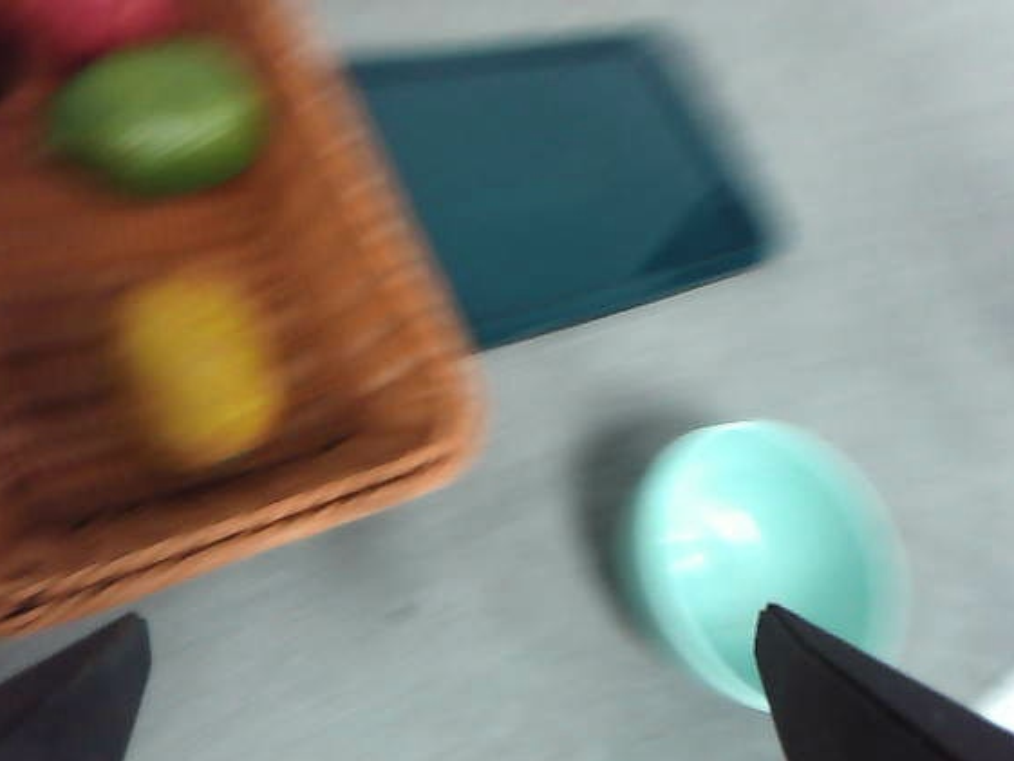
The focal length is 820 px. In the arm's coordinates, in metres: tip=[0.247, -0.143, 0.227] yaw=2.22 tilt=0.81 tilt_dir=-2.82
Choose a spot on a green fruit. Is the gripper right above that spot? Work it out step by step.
Green fruit: pixel (167, 118)
Where the gripper would land: (279, 723)
Error right in the image: about -0.067 m
Error up in the image: about 0.205 m
Image right, in the arm's axes = (cos(yaw), sin(yaw)) = (cos(2.22), sin(2.22)) = (-0.605, 0.797)
Image up, in the arm's axes = (-sin(yaw), cos(yaw)) = (-0.797, -0.605)
Move = error right * image right + error up * image up = -0.067 * (-0.605, 0.797) + 0.205 * (-0.797, -0.605) = (-0.123, -0.177) m
New position = tip + move = (0.247, -0.143) + (-0.123, -0.177) = (0.124, -0.320) m
Length of the move = sqrt((-0.123)^2 + (-0.177)^2) = 0.216 m
Lined up (within 0.02 m)? 0.216 >= 0.02, so no
